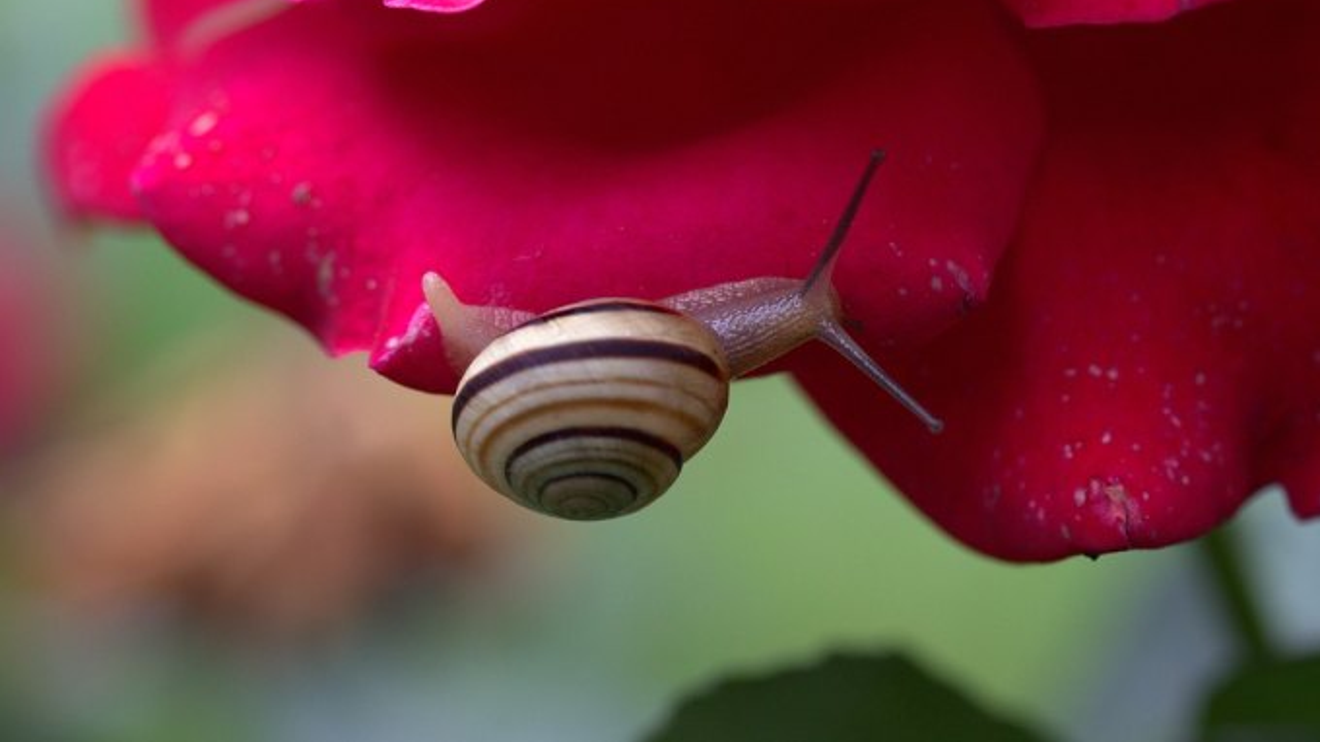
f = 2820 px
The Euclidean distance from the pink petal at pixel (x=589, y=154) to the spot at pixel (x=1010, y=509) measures 1.5 inches.
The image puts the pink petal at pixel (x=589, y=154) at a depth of 7.6 inches.
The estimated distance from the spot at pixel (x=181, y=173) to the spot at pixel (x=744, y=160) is 1.6 inches.
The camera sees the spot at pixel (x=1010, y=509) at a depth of 7.3 inches.
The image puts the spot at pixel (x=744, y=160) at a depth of 7.3 inches.
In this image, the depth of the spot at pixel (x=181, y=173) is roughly 7.7 inches.
